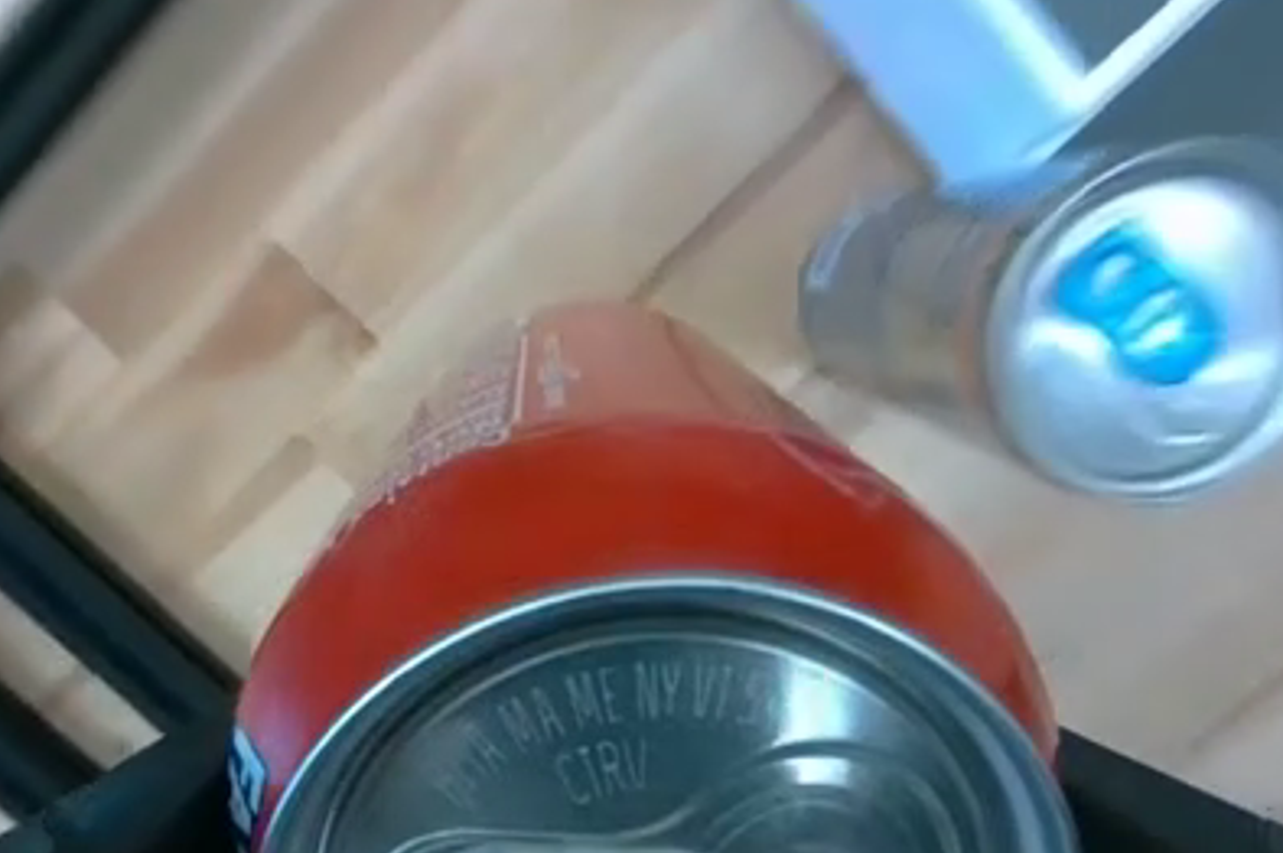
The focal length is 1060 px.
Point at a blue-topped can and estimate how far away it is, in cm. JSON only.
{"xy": [1092, 304], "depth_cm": 15.3}
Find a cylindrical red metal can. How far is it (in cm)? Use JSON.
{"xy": [610, 460], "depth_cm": 7.9}
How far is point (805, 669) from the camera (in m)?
0.070
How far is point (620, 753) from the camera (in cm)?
7.2
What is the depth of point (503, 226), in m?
0.280
